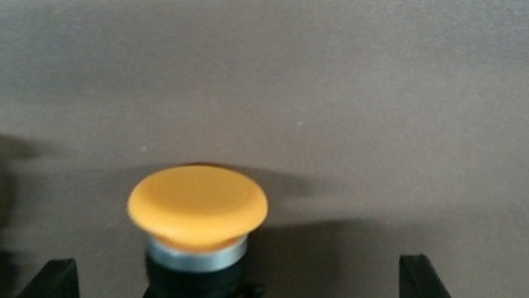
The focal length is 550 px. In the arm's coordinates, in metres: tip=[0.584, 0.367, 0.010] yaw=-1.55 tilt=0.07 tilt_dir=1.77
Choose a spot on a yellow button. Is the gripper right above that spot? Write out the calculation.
Yellow button: pixel (195, 208)
Going straight down, the gripper lands at: (239, 267)
Error right in the image ≈ -0.011 m
Error up in the image ≈ 0.021 m
Image right, in the arm's axes = (cos(yaw), sin(yaw)) = (cos(-1.55), sin(-1.55)) = (0.021, -1.000)
Image up, in the arm's axes = (-sin(yaw), cos(yaw)) = (1.000, 0.021)
Move = error right * image right + error up * image up = -0.011 * (0.021, -1.000) + 0.021 * (1.000, 0.021) = (0.021, 0.011) m
Target = tip + move = (0.584, 0.367) + (0.021, 0.011) = (0.605, 0.378) m
Length of the move = sqrt(0.021^2 + 0.011^2) = 0.024 m
Lined up (within 0.02 m)? 0.024 >= 0.02, so no
